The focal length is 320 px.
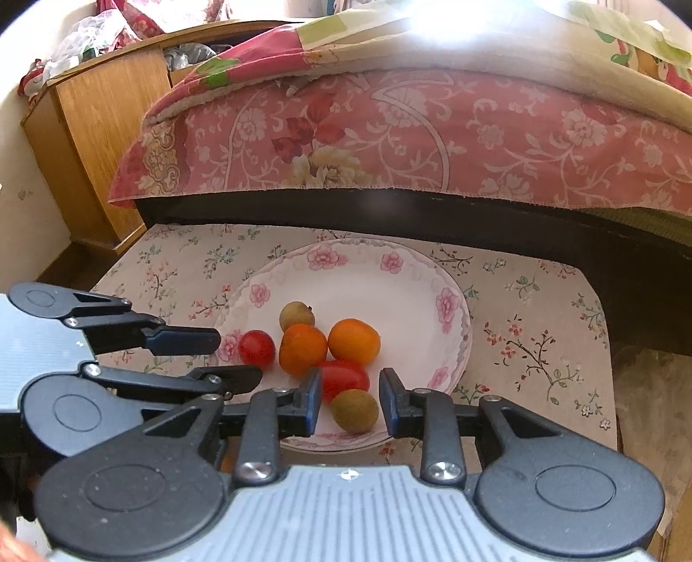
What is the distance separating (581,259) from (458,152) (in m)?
0.159

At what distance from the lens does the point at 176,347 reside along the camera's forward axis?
7.02 inches

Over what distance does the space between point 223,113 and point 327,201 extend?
171 mm

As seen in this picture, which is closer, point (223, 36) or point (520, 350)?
point (520, 350)

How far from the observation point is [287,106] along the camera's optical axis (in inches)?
11.09

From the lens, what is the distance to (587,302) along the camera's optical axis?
227 mm

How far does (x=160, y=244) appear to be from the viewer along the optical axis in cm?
39.5

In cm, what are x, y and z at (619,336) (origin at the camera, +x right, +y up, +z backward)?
(33.0, -4.4, -28.9)

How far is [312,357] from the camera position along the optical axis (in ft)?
0.665

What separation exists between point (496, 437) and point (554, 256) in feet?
0.884

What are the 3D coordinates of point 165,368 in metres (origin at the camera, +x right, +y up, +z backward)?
(-0.163, -0.061, -0.250)

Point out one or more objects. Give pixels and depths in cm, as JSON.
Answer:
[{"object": "pink flowered bedspread", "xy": [475, 129], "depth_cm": 23.3}, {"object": "white floral-rimmed plate", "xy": [449, 329], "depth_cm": 21.3}, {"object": "floral cloth", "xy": [541, 311], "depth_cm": 23.0}]

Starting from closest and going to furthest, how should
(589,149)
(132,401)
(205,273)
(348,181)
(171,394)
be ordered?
(132,401) < (171,394) < (589,149) < (348,181) < (205,273)

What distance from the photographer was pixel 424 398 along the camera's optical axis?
0.101m

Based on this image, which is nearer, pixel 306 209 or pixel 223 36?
pixel 306 209

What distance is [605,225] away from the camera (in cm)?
22.3

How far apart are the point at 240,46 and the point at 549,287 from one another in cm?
43.2

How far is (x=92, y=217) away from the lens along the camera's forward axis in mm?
684
